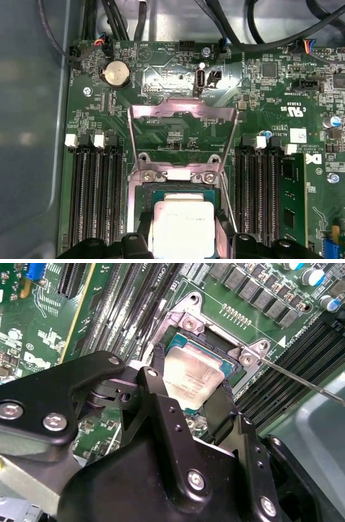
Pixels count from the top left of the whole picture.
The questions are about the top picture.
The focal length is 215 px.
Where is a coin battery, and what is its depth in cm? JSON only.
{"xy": [117, 73], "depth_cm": 16.7}
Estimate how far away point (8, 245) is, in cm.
11.7
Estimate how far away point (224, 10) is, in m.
0.19
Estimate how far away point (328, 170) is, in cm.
16.6
